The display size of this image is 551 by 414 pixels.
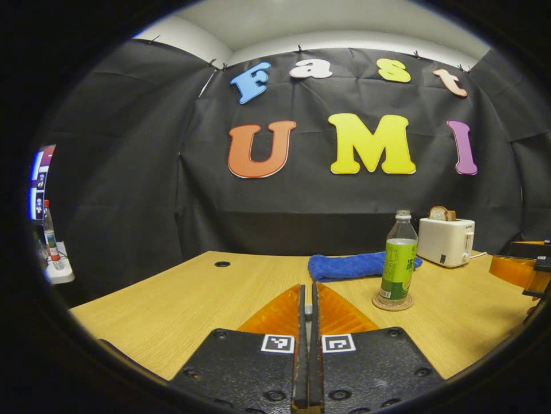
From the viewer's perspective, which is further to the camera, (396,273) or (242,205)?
(242,205)

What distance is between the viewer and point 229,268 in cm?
55.0

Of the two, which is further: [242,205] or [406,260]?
[242,205]

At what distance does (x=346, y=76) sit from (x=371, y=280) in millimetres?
1025

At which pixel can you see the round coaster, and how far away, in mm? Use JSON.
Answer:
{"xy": [392, 303], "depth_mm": 252}

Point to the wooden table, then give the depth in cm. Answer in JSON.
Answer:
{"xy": [198, 299], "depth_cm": 33.1}

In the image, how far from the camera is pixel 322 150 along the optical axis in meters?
0.680

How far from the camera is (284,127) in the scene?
0.754 m

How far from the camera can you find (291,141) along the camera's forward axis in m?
0.729

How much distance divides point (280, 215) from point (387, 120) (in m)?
0.642

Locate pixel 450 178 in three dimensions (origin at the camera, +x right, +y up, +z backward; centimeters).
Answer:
(68.9, 13.9, -47.7)

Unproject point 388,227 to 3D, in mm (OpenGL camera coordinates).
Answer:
(414, -89, -579)

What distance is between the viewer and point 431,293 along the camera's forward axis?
24.8 cm

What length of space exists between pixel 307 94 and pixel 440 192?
785 millimetres

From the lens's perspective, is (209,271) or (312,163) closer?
(209,271)

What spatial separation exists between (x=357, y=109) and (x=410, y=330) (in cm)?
86.5

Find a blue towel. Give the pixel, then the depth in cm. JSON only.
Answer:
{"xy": [347, 266], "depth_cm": 47.2}

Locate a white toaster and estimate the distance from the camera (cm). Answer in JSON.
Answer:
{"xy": [446, 241], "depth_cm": 34.9}

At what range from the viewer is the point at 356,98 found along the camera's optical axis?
0.638 metres

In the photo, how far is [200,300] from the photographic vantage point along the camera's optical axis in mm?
327

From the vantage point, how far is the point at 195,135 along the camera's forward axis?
854 mm

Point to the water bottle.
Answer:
[398, 259]
